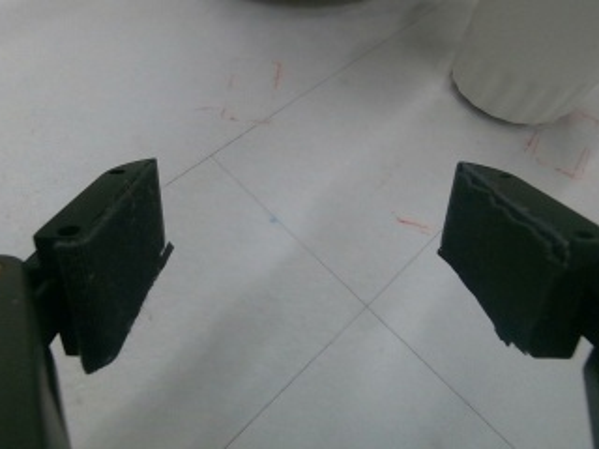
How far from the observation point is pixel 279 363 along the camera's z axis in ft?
0.461

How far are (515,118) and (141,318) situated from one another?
18.8 centimetres

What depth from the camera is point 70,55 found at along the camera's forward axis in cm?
20.2

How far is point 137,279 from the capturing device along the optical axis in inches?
3.65

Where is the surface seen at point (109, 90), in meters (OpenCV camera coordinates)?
(-0.093, -0.065, 0.193)

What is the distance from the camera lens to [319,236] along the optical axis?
16.6 cm

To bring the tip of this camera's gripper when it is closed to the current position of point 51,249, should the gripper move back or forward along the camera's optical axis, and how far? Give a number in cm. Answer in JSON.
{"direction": "back", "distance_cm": 3.6}

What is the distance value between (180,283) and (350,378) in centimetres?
7.0

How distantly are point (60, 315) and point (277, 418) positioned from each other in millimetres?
83

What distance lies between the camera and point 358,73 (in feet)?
0.700

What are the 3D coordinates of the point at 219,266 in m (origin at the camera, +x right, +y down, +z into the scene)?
(-0.031, 0.016, 0.155)

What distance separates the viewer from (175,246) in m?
0.158

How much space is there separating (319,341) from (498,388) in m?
0.064

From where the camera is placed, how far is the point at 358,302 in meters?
0.154

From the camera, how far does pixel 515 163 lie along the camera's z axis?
0.194 metres

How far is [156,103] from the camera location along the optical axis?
0.192 meters

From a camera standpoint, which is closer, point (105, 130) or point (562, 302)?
point (562, 302)

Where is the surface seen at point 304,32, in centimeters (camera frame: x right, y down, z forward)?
(0.2, -10.6, 22.5)

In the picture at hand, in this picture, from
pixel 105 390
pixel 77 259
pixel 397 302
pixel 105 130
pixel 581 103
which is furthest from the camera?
pixel 581 103

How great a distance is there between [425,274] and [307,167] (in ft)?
0.220

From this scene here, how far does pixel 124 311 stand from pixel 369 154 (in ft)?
0.441

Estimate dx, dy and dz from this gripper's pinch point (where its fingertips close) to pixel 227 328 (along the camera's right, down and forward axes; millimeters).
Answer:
(-25, 42, 37)

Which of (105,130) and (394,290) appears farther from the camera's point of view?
(105,130)

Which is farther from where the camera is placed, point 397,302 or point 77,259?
point 397,302

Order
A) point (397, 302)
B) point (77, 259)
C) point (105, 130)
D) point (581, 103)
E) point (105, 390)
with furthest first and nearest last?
point (581, 103), point (105, 130), point (397, 302), point (105, 390), point (77, 259)

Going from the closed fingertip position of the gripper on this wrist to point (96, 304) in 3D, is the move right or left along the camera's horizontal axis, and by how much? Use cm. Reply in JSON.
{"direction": "left", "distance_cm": 3.7}

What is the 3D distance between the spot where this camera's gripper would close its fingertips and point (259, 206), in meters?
0.064
